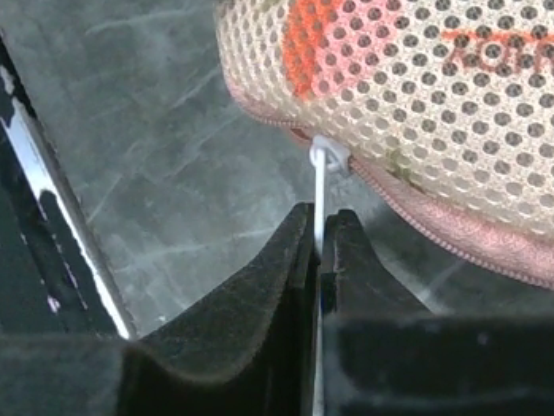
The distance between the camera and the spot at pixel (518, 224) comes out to 10.1 cm.
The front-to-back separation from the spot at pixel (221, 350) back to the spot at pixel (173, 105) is 11.8 cm.
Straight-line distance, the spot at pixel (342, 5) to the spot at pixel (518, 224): 4.5 cm.
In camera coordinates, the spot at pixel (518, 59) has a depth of 9.6 cm.
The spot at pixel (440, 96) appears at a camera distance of 10.4 cm.
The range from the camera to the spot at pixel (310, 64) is 11.4 cm.
